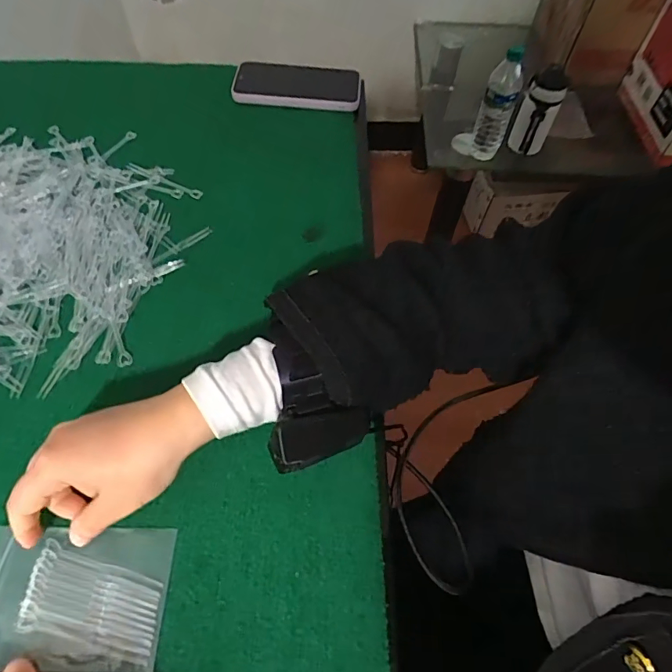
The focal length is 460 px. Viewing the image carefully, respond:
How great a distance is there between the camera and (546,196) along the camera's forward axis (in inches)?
50.43

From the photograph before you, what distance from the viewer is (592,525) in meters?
0.28

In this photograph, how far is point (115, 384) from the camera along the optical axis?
380 mm

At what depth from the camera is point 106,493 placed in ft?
0.94

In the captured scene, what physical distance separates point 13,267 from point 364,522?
378 mm

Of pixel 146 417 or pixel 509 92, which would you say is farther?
pixel 509 92

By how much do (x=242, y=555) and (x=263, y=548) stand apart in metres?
0.01

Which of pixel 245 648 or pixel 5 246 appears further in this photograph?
pixel 5 246

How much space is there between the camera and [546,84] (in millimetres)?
881

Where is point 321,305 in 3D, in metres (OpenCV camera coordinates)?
(-0.010, -0.022, 0.332)

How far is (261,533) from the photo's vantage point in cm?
32.5

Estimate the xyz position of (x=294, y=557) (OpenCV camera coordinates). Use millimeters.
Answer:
(-29, 152, 318)

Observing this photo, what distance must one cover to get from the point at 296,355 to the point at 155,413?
98 millimetres

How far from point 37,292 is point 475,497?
0.43 metres

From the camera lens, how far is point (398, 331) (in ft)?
1.09

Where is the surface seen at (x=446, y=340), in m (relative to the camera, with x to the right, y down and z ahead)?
(0.088, 0.003, 0.370)

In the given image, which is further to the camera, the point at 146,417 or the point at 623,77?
the point at 623,77

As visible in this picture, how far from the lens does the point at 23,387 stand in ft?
1.23

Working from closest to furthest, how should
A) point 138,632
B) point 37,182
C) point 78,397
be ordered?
point 138,632, point 78,397, point 37,182

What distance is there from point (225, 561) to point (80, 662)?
0.10m

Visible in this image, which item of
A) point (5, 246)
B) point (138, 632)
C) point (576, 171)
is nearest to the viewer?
point (138, 632)

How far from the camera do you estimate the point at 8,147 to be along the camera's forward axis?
1.633 feet

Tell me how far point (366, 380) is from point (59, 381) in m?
0.25
